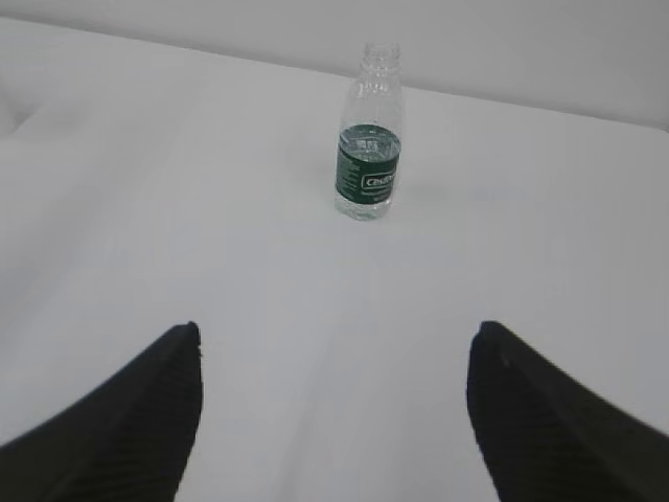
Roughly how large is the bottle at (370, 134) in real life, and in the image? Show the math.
Actual size ≈ 17.0 cm
Edge pixels: (362, 220), (379, 44)
Size in pixels = √((379 − 362)² + (220 − 44)²) = 177 px
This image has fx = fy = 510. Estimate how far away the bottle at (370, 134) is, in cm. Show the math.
Distance from the camera = focal length × actual size ÷ size in pixels = 510 × 17.0 ÷ 177 = 49.0 cm
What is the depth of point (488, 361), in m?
0.105
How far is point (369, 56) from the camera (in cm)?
42.8
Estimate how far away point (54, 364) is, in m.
0.393
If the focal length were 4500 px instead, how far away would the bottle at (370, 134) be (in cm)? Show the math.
Distance from the camera = focal length × actual size ÷ size in pixels = 4500 × 17.0 ÷ 177 = 432.2 cm
